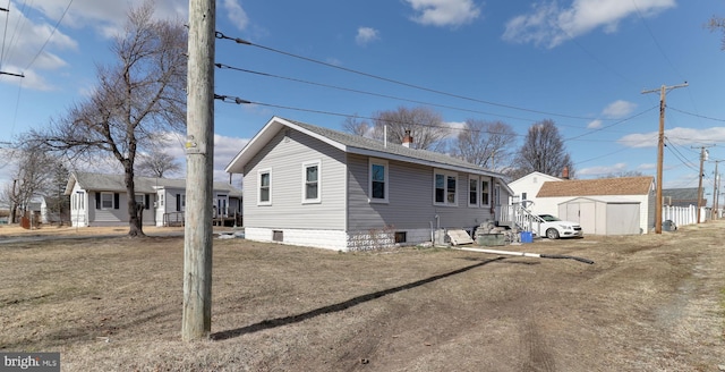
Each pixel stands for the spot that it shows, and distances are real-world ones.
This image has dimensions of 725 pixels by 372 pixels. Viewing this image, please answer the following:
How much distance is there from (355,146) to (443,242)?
6.33 metres

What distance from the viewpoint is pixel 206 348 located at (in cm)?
398

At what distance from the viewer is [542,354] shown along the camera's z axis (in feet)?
13.7

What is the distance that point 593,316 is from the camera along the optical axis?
5715 millimetres

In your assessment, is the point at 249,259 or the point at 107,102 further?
the point at 107,102

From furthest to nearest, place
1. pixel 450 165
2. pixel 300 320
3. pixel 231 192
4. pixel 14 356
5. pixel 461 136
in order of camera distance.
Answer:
pixel 461 136 > pixel 231 192 > pixel 450 165 > pixel 300 320 > pixel 14 356

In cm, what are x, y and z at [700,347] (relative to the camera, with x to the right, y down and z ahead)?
(400, 191, 450)

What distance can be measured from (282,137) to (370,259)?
716 cm

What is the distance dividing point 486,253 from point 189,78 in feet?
38.7

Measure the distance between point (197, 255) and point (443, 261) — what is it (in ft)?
27.9

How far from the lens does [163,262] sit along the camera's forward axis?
1065 cm

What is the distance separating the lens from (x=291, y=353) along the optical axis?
407cm

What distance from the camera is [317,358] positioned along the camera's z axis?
13.1 ft

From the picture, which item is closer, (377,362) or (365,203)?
(377,362)

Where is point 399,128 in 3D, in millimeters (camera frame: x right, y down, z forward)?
(4321, -6714, 44656)

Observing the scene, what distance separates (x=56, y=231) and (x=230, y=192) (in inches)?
536

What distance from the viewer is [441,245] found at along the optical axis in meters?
15.9

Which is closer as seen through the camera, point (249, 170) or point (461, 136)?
point (249, 170)

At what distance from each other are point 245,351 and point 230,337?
0.48 metres

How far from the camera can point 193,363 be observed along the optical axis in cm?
365

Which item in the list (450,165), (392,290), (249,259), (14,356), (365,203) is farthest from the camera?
(450,165)

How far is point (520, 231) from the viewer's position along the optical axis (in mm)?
19422

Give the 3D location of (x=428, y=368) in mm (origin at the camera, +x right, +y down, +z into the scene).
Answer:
(656, 1799, 3766)
